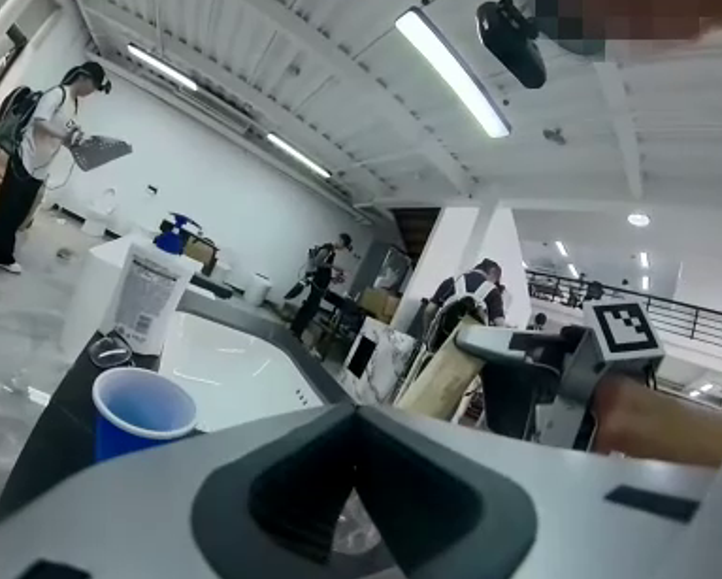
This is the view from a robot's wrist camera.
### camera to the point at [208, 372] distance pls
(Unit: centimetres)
Looks like 46cm.

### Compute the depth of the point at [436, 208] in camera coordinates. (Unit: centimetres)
That's 443cm.

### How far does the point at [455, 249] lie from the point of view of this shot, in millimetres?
I'd estimate 3968mm.

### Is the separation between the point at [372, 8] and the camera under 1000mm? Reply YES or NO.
NO

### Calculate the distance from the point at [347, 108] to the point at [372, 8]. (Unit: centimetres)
Roughly 149cm in a straight line.

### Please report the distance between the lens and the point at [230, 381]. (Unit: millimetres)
Its depth is about 469mm.

